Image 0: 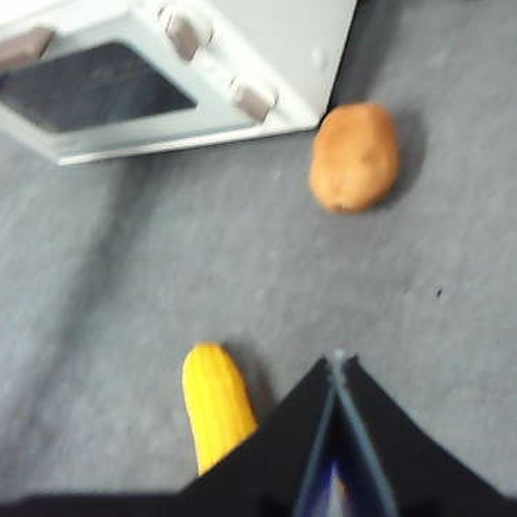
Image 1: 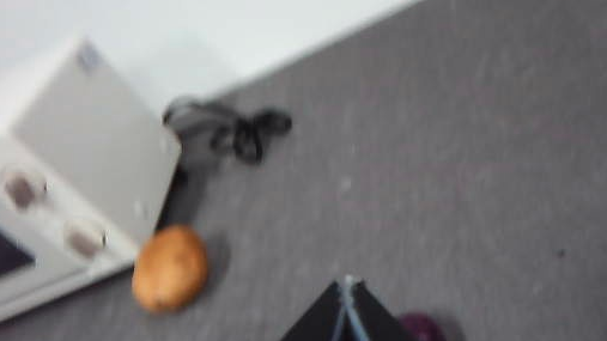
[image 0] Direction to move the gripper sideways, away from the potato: left.
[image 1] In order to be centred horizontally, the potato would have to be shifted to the right.
